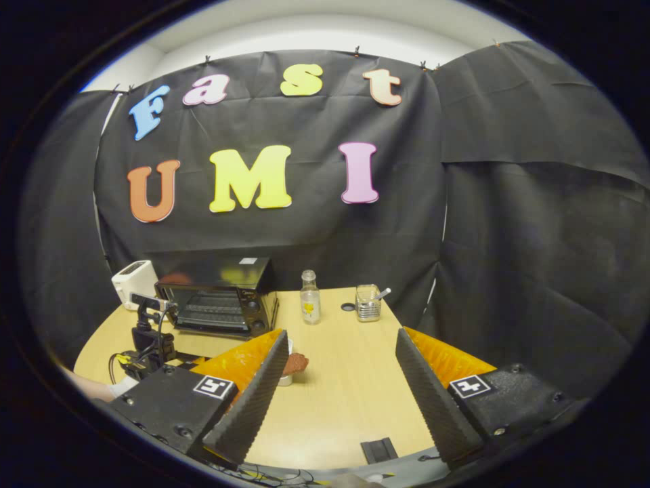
- oven position in the image: (219, 302)
- pixel (338, 328) range from camera: 23.9 inches
